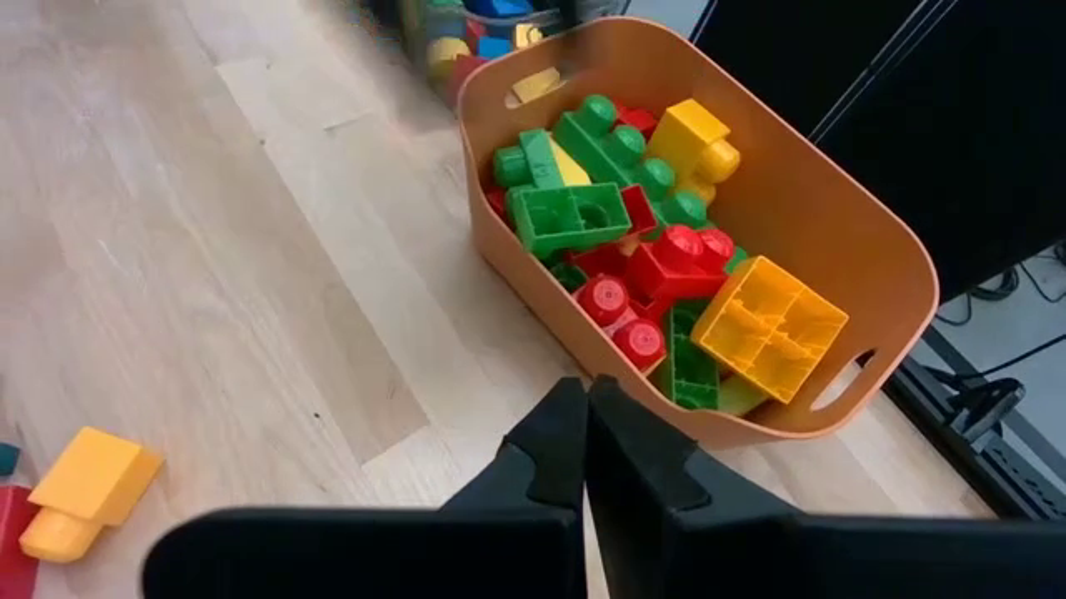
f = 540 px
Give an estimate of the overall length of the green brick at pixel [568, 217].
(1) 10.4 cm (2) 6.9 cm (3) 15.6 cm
(2)
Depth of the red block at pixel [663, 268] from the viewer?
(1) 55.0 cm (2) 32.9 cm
(2)
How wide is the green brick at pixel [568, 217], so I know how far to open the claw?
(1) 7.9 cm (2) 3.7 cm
(2)
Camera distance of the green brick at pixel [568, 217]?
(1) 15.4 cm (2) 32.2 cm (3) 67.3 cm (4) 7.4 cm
(2)
